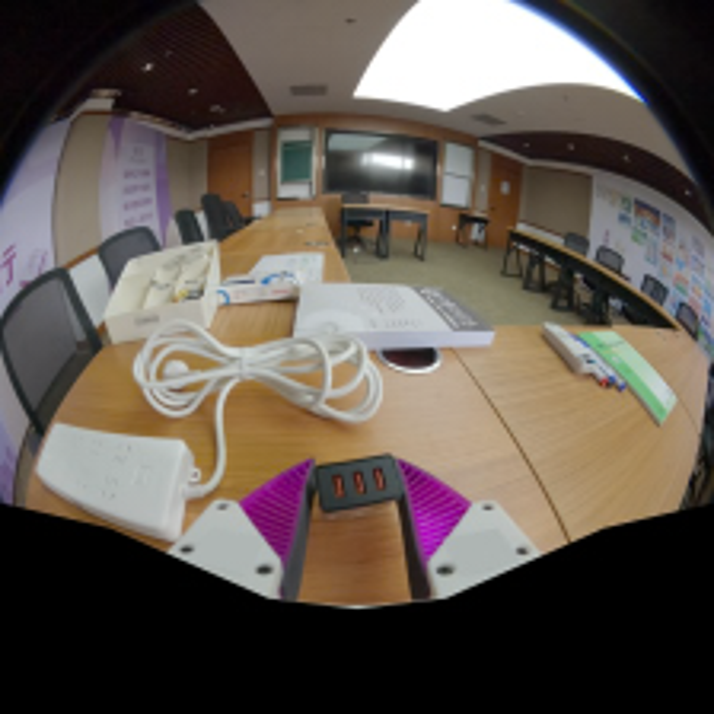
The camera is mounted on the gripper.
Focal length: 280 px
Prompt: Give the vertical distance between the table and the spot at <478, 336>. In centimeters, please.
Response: 2 cm

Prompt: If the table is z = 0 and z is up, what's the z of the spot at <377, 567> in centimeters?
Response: 0 cm

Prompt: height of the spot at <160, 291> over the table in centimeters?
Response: 6 cm

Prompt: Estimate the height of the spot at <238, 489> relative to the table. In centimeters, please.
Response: 0 cm

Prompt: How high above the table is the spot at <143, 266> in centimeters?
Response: 10 cm

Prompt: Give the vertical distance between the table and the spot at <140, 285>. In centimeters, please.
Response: 7 cm

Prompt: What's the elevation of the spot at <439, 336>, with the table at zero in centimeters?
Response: 2 cm

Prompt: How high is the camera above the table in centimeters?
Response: 20 cm

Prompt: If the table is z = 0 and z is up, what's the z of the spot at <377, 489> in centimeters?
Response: 7 cm

